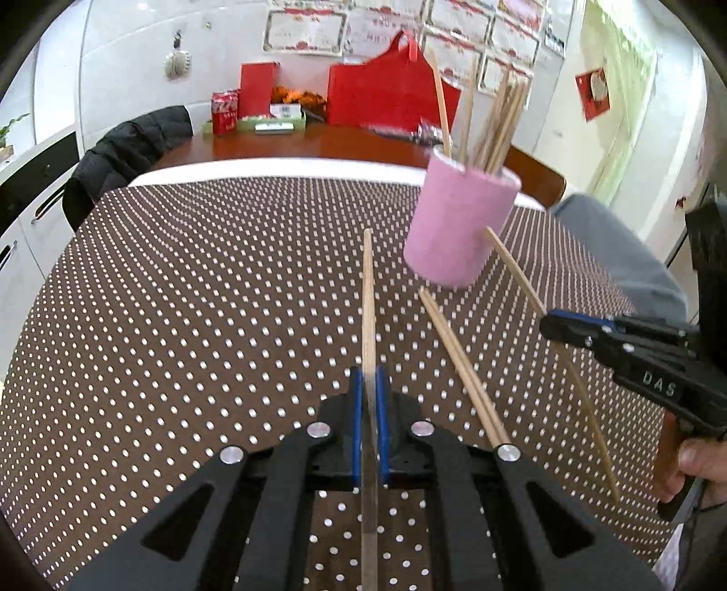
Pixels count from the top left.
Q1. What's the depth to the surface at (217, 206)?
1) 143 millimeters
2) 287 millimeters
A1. 2

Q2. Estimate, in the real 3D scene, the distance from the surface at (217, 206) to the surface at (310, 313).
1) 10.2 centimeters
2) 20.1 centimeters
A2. 2

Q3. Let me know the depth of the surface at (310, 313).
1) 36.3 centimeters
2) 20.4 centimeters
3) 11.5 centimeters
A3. 2

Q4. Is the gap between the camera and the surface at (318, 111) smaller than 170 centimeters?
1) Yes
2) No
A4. 1

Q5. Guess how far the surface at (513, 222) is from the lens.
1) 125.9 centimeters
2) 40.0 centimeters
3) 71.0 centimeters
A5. 2

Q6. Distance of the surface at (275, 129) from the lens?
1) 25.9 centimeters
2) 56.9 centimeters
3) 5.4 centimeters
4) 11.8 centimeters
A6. 2

